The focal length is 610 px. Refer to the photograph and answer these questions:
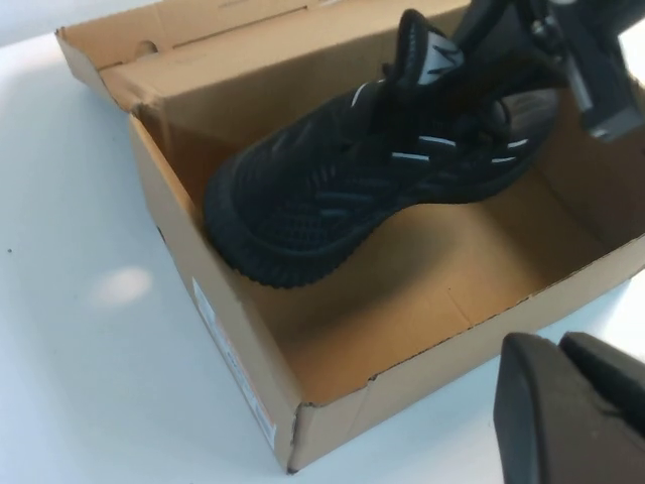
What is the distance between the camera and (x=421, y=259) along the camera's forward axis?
479 mm

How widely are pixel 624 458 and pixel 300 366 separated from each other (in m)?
0.355

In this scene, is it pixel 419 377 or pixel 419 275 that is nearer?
pixel 419 377

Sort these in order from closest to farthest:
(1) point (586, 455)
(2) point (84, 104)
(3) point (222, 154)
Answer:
(1) point (586, 455)
(3) point (222, 154)
(2) point (84, 104)

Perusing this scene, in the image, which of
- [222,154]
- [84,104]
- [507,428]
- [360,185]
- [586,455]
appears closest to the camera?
[586,455]

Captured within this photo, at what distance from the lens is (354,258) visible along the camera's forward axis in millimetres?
474

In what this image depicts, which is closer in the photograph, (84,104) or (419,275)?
(419,275)

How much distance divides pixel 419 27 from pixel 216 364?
250 mm

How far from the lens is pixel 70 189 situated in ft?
1.617

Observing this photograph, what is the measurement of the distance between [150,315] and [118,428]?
0.267 feet

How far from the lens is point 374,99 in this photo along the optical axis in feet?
1.069

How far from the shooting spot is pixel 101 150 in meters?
0.517

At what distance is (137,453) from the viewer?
38.4 cm

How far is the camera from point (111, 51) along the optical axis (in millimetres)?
556

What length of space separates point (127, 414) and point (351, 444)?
0.145 meters

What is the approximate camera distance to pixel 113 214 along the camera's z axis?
482 mm

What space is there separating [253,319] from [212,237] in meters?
0.050

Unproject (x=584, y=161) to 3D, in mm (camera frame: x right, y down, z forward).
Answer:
(214, -76, 497)

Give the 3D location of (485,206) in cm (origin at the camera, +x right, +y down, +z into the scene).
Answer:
(14.0, -4.2, 51.5)

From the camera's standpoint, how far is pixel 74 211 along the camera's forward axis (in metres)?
0.481

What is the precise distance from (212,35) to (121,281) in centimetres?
28.0

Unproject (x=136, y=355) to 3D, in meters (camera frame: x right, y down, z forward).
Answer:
(-0.124, 0.068, 0.419)
